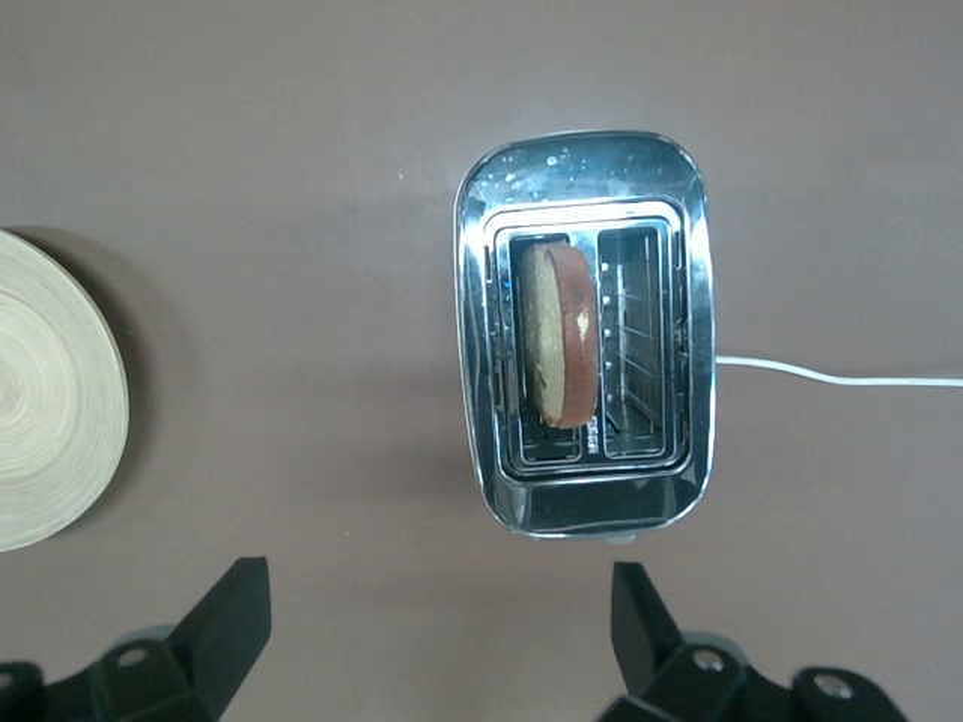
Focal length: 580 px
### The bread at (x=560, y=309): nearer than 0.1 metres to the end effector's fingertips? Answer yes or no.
no

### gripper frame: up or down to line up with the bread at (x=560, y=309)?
up

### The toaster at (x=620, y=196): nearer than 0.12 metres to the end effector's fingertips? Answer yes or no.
no

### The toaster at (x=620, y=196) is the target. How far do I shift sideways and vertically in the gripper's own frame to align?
right 0.091 metres, up 0.136 metres

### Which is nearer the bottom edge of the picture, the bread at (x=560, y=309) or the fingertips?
the fingertips

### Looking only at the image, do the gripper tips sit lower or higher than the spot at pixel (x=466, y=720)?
higher

